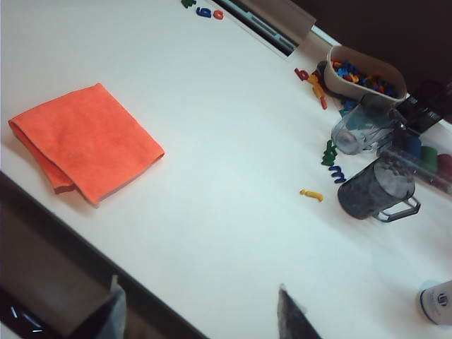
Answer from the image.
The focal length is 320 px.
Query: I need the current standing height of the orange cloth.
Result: 4 cm
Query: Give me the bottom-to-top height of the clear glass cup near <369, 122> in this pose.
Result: 9 cm
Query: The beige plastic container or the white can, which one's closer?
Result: The white can
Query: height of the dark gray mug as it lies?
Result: 10 cm
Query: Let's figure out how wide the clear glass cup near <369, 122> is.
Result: 7 cm
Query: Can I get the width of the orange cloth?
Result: 15 cm
